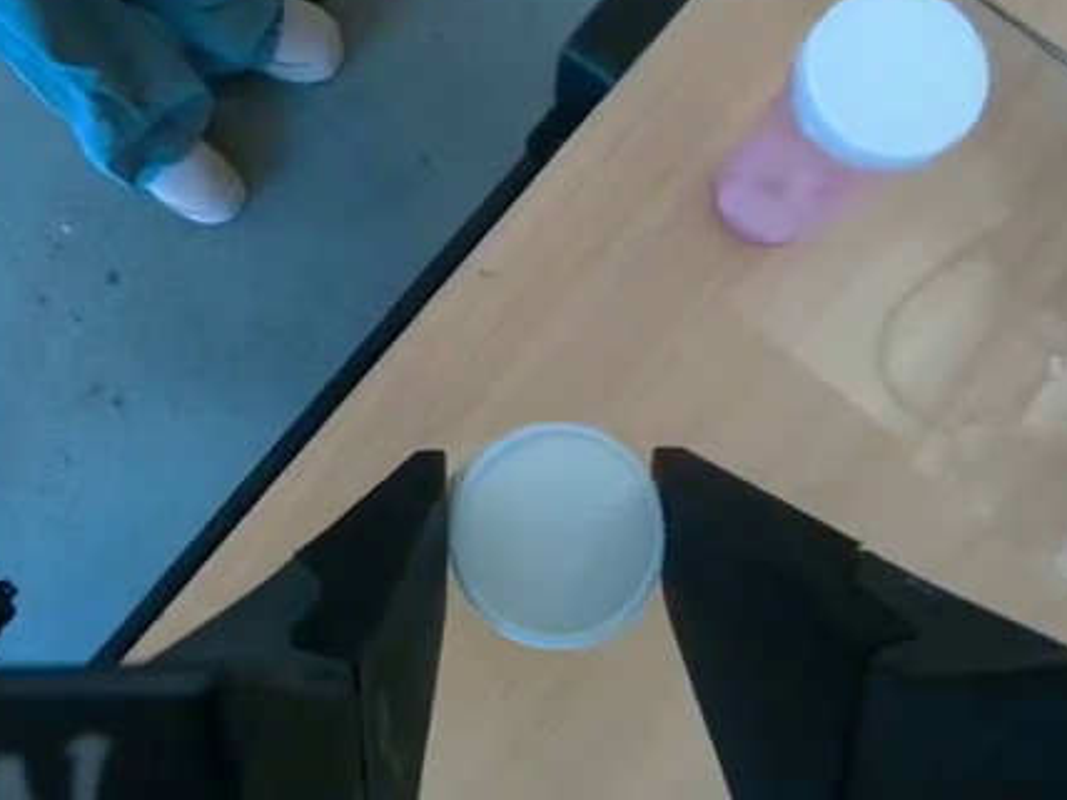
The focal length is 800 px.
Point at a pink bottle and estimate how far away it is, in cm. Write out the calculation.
Pixel: (878, 103)
Edges: (802, 45), (877, 172)
Apparent size = sqrt((877 - 802)**2 + (172 - 45)**2) = 147 px
Real size ~ 2.1 cm
Distance = focal length * real size / apparent size = 800 * 2.1 / 147 = 11.4 cm
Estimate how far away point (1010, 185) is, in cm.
17.0
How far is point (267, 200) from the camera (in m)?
1.123
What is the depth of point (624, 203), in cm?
17.2
